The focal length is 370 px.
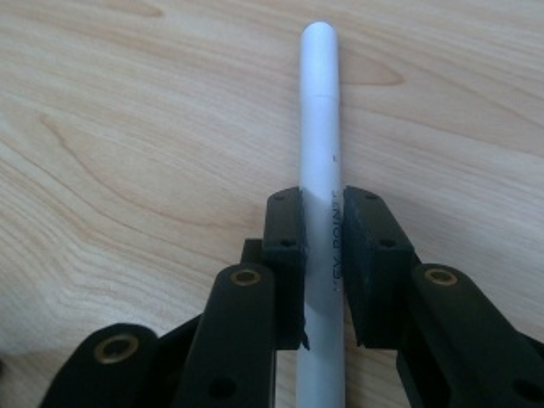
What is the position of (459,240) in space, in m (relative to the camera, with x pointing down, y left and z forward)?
(0.011, -0.056, 0.108)

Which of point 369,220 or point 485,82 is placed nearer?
point 369,220

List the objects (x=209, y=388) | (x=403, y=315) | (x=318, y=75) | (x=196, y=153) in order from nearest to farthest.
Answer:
(x=209, y=388)
(x=403, y=315)
(x=318, y=75)
(x=196, y=153)

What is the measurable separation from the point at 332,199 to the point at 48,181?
10.9cm

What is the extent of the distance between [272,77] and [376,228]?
0.259 feet

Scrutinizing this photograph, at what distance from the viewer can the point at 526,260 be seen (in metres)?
0.103

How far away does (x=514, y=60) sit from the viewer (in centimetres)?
11.8

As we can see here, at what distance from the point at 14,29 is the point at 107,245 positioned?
0.364ft

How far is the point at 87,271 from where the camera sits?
12.8 centimetres

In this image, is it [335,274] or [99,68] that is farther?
[99,68]

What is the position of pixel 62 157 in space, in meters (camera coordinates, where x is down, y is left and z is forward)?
(-0.018, 0.079, 0.141)

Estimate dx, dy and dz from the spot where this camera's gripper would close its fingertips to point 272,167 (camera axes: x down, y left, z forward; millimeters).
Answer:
(-19, 12, 13)

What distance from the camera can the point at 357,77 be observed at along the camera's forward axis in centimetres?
12.7

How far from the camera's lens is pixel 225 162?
128 mm

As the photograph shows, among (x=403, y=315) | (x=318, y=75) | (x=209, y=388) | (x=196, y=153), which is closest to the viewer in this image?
(x=209, y=388)

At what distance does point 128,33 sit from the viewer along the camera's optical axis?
151 mm

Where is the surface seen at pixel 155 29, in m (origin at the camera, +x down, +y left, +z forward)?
(-0.070, 0.046, 0.149)

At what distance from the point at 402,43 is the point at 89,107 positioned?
0.119 meters

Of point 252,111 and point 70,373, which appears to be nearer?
point 70,373

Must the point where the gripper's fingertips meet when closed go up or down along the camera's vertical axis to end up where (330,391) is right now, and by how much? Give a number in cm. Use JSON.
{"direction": "down", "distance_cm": 3.6}

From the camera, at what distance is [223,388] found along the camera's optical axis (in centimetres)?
5.0

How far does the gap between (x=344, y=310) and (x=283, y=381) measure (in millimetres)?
24

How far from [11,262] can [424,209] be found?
0.143 metres

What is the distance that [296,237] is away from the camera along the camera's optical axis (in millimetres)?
78

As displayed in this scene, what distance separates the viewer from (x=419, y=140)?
0.118 metres

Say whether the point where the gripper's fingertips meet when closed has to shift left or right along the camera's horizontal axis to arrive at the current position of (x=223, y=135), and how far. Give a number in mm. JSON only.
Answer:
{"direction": "left", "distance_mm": 30}

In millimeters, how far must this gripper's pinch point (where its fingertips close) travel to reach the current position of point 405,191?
31
